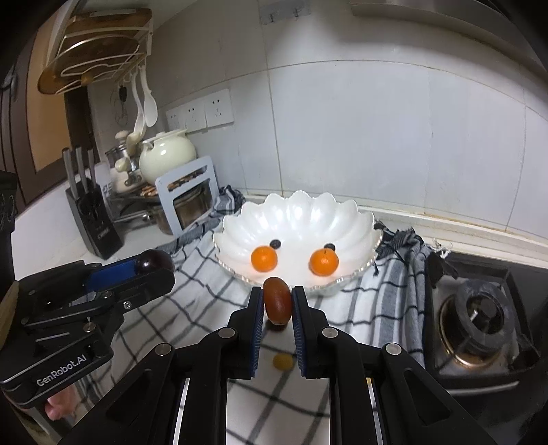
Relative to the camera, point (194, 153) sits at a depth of 487 mm.
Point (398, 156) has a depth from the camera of 348 mm.
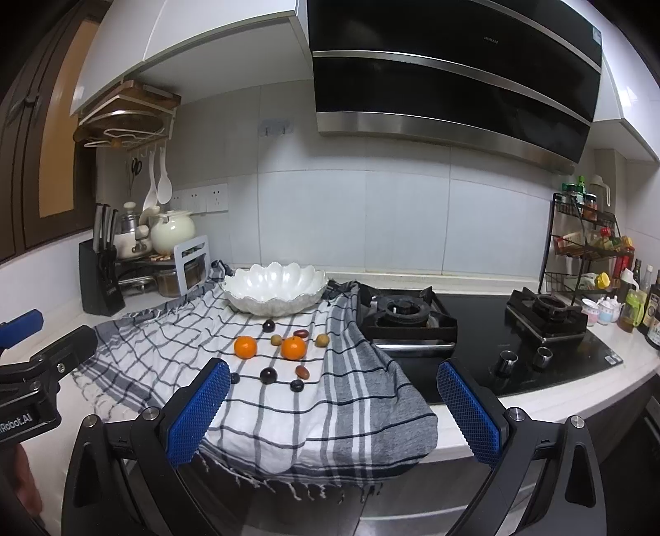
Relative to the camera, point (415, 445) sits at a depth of 258 mm.
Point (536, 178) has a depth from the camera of 625 mm.
